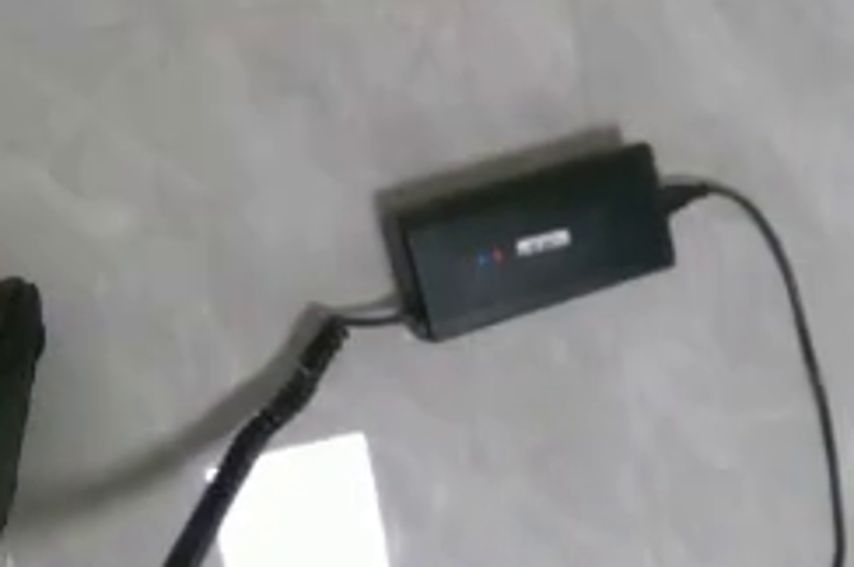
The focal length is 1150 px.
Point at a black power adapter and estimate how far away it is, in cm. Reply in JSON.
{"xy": [512, 243], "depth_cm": 83.3}
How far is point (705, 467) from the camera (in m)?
0.97
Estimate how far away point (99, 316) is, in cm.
81.4
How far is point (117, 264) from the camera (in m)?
0.81
